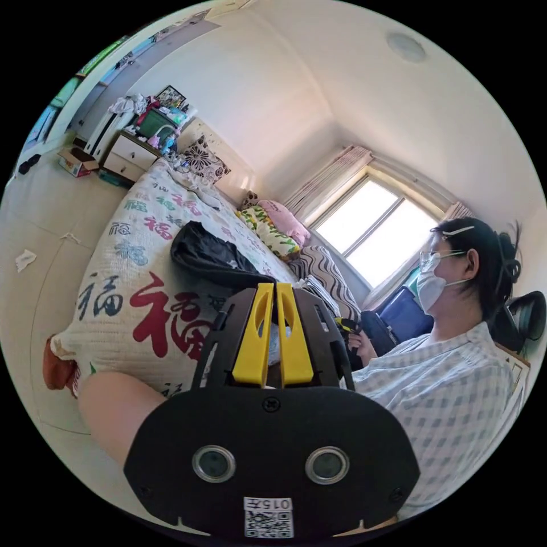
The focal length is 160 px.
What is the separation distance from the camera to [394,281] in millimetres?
1454

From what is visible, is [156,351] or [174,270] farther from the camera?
[174,270]

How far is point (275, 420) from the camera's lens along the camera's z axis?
40mm

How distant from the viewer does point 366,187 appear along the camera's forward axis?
7.408 feet

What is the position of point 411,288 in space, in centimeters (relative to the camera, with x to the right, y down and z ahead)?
(112.4, 8.2, 103.9)

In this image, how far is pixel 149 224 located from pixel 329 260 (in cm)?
163.6

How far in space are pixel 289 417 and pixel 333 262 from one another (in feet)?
5.866

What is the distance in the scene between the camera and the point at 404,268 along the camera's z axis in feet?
4.688

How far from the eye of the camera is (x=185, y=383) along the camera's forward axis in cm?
22.8

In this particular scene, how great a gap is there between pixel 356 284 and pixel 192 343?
1901 millimetres

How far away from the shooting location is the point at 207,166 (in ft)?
4.972

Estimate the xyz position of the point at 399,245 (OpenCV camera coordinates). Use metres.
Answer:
(1.710, -0.453, 1.791)

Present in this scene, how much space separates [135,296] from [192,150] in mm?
1971

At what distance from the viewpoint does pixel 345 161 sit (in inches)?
84.91

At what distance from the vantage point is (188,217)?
68.5 cm

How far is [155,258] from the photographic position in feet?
1.079

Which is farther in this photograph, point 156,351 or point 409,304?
point 409,304

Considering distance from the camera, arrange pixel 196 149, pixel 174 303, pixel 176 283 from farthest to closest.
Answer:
pixel 196 149 → pixel 176 283 → pixel 174 303

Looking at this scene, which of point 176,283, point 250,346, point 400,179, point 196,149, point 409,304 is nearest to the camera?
point 250,346

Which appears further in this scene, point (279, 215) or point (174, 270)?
point (279, 215)

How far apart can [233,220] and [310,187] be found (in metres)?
1.678

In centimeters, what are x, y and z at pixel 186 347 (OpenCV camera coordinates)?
(-16.0, 12.4, 24.2)

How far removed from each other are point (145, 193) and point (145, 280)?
55.4 centimetres
